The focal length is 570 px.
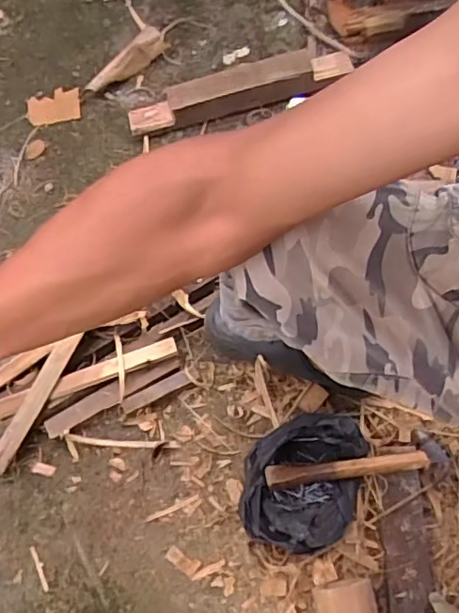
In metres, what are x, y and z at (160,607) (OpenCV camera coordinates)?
(-0.092, 0.404, 0.757)

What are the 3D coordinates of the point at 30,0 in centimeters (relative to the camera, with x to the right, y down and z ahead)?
(-40.6, -62.6, 121.7)

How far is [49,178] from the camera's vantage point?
104.8 centimetres

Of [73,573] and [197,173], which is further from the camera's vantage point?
[73,573]

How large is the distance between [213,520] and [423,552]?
0.943 ft

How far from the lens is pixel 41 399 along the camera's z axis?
835 millimetres

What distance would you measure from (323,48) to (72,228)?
3.153 ft

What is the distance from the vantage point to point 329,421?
0.757 m

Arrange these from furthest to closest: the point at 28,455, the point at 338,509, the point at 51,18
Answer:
1. the point at 51,18
2. the point at 28,455
3. the point at 338,509

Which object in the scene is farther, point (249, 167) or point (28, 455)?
point (28, 455)

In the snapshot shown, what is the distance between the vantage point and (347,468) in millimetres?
750

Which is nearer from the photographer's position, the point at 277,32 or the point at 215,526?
the point at 215,526

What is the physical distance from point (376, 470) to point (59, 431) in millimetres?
456

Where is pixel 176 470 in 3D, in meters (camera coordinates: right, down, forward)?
(-0.077, 0.237, 0.824)

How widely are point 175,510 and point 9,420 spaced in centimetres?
27.1

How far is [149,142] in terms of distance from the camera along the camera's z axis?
105.1 centimetres

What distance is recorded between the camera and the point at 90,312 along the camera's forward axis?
0.367 m

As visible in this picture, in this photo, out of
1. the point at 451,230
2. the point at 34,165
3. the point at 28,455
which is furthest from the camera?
the point at 34,165

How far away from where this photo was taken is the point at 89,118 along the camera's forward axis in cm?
108.7

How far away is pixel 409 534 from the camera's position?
75.1cm

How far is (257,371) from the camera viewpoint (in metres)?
0.827

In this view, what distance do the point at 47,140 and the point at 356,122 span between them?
35.80 inches

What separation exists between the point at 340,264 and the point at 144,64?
873 mm
